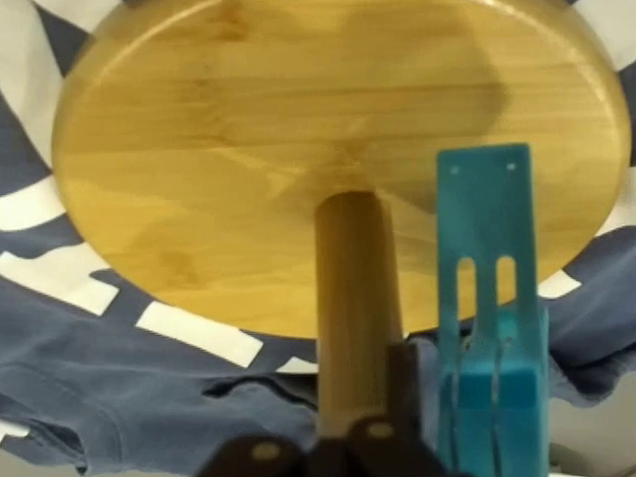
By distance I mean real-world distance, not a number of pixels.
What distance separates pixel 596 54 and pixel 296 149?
3.14 inches

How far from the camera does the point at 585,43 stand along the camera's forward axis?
17.8cm

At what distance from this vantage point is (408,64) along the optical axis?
17.9 centimetres

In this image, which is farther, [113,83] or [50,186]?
[50,186]

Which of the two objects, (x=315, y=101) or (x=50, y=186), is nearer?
(x=315, y=101)

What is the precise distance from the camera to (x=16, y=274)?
0.859 feet

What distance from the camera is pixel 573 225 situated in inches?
8.89

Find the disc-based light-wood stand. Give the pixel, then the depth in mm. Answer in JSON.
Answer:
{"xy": [341, 86], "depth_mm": 184}

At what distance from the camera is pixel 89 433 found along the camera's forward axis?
35.9cm

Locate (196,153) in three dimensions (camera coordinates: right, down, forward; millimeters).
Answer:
(-31, -22, 202)

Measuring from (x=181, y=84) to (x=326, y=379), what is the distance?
0.080 m

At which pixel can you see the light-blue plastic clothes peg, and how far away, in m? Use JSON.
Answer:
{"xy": [487, 329], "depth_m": 0.162}

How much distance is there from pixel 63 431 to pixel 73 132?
21.6 cm

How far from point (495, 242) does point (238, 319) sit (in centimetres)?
12.5

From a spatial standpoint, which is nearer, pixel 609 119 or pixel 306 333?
pixel 609 119

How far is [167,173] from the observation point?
0.208 m

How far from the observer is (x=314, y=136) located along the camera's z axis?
0.197 meters

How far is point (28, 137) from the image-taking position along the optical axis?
0.697ft

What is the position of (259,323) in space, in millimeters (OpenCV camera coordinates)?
(-21, 31, 269)
